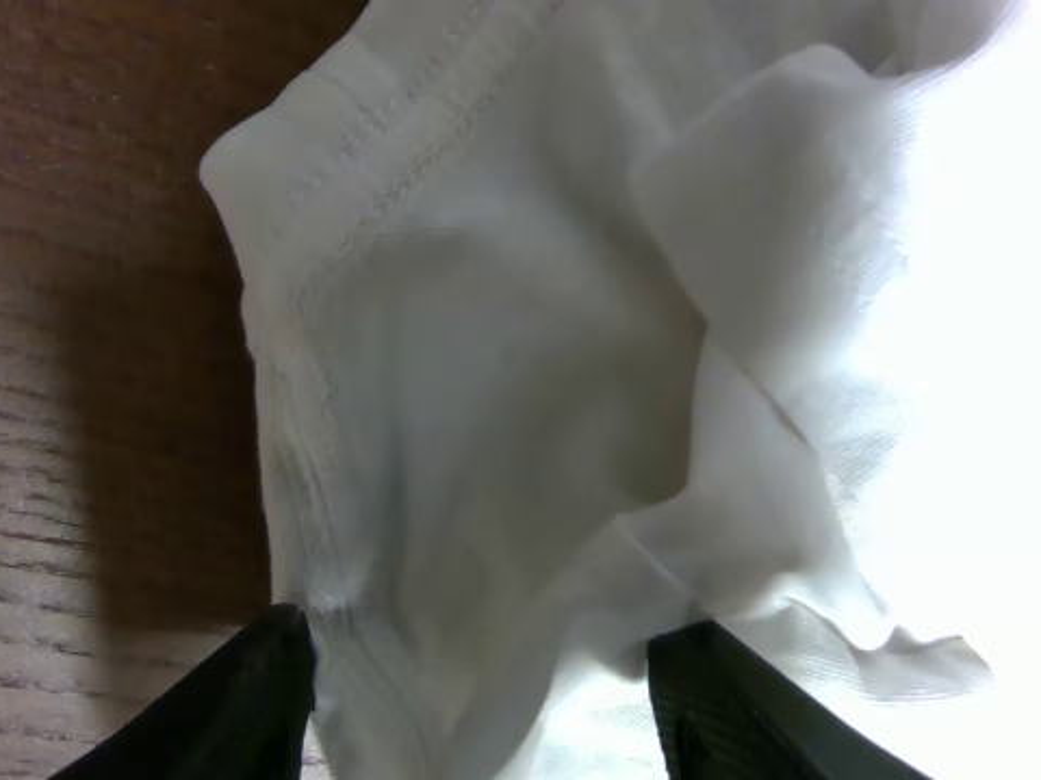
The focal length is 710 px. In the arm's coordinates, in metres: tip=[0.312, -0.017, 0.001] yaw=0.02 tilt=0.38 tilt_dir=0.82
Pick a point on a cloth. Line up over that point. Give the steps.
Cloth: at (705, 261)
Going straight down, the gripper lands at: (475, 640)
Error right in the image ≈ 0.027 m
Error up in the image ≈ 0.050 m
Image right, in the arm's axes = (cos(yaw), sin(yaw)) = (cos(0.02), sin(0.02)) = (1.000, 0.020)
Image up, in the arm's axes = (-sin(yaw), cos(yaw)) = (-0.020, 1.000)
Move = error right · image right + error up · image up = 0.027 · (1.000, 0.020) + 0.050 · (-0.020, 1.000) = (0.026, 0.051) m
Goal = tip + move = (0.312, -0.017) + (0.026, 0.051) = (0.338, 0.034) m
Distance to move = √(0.026² + 0.051²) = 0.057 m
Lined up to begin with (within 0.02 m)? 0.057 ≥ 0.02, so no
